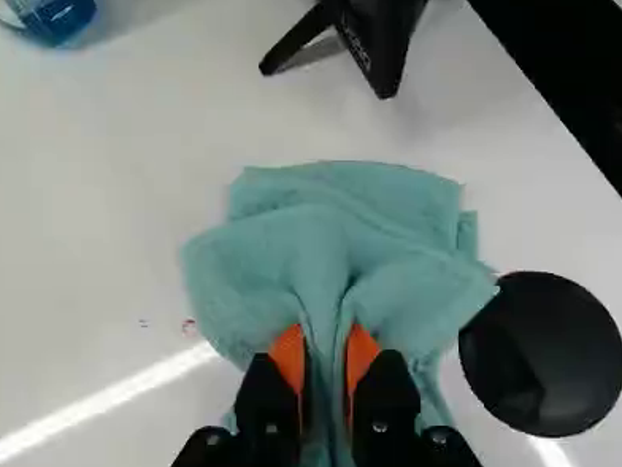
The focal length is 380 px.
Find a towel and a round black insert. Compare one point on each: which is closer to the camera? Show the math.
Towel: pixel (326, 245), depth ≈ 17.9 cm
Round black insert: pixel (545, 364), depth ≈ 20.4 cm
Depths: 17.9 < 20.4
Closer: towel
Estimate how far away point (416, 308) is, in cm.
18.7
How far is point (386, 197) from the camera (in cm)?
20.8
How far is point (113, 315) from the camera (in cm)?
21.8
